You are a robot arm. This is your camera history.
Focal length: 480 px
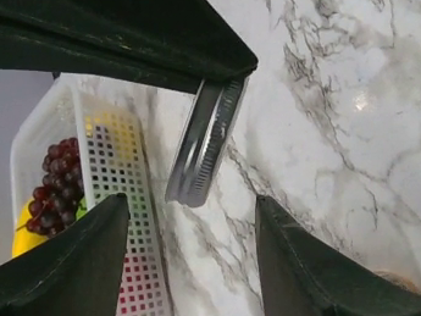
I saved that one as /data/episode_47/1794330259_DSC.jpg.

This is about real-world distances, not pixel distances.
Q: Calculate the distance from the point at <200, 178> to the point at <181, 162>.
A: Roughly 0.3in
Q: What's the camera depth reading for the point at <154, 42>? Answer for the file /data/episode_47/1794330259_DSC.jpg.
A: Roughly 5.0in
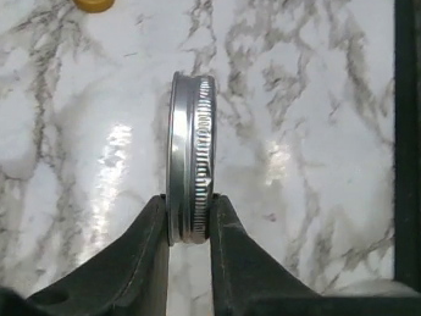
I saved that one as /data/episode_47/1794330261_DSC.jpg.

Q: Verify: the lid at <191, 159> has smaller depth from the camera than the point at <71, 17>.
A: Yes
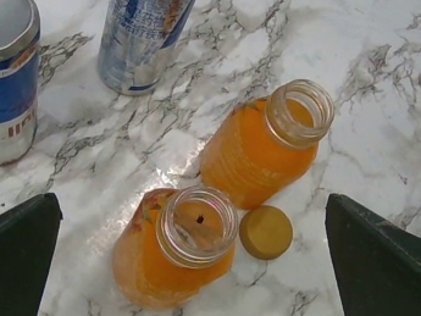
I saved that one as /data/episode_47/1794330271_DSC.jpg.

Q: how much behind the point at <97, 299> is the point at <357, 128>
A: Roughly 5.1in
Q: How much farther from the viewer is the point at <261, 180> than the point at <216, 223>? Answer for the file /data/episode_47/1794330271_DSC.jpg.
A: Roughly 2.9in
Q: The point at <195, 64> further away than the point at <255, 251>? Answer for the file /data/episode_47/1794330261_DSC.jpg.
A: Yes
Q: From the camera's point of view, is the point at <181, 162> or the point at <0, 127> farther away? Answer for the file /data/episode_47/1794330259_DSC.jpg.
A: The point at <0, 127>
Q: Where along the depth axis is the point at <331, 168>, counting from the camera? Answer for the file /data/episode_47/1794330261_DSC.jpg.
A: Roughly 16.7in
